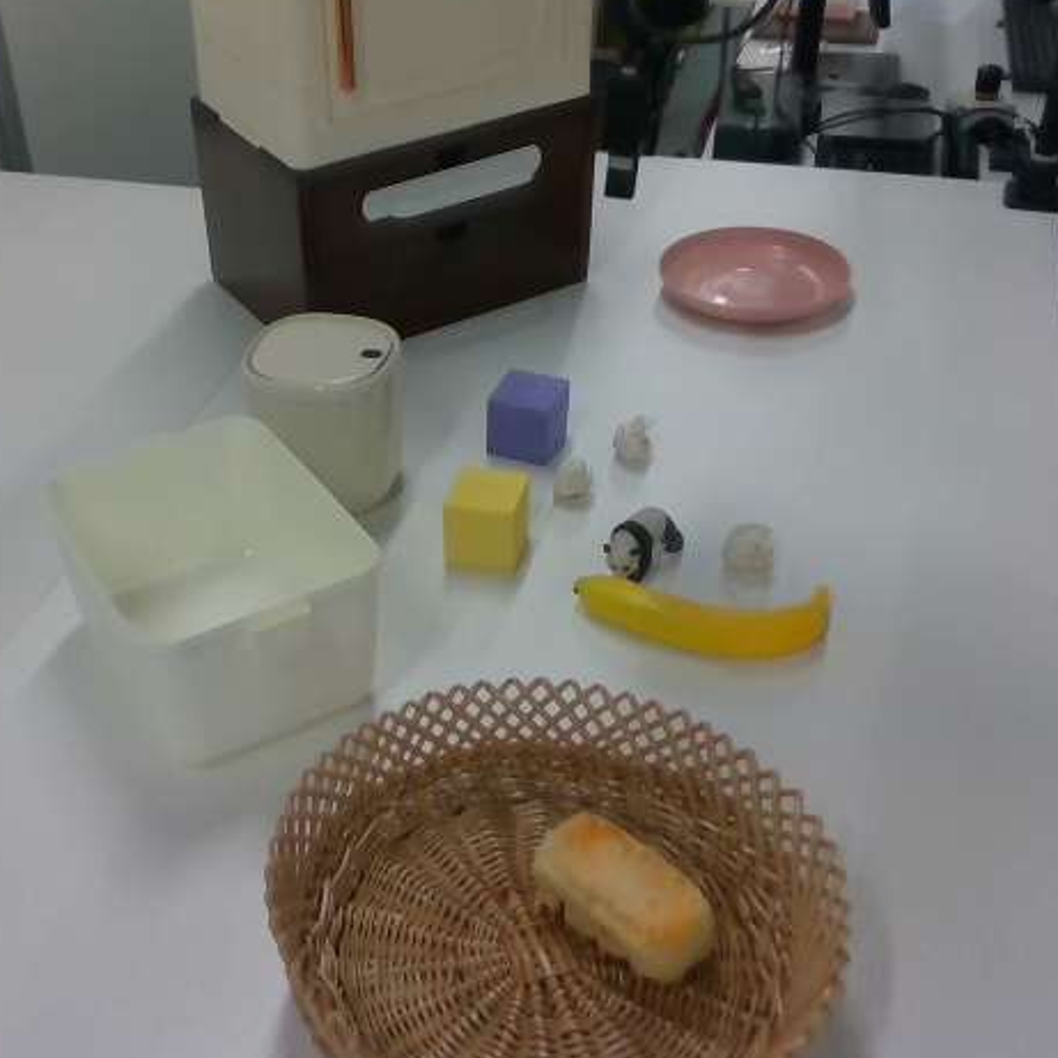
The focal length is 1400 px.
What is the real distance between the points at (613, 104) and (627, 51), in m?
0.039
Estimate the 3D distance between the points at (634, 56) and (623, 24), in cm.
2.3
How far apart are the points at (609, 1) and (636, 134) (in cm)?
9.1
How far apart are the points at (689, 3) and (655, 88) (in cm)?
6.1
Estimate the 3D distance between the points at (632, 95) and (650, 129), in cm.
12.5
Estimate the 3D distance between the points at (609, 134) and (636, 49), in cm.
5.9
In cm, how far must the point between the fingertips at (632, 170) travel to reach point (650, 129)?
4.2
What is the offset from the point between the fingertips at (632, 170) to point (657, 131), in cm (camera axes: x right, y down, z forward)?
2.2, -3.3, 1.3
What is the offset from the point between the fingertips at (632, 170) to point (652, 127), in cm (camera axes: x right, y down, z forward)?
1.8, -3.6, 1.2
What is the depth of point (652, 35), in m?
0.951
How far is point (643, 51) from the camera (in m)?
0.959
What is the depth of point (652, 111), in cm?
98.2
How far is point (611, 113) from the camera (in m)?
0.962
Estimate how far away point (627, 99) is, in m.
0.953
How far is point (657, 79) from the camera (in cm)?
97.9
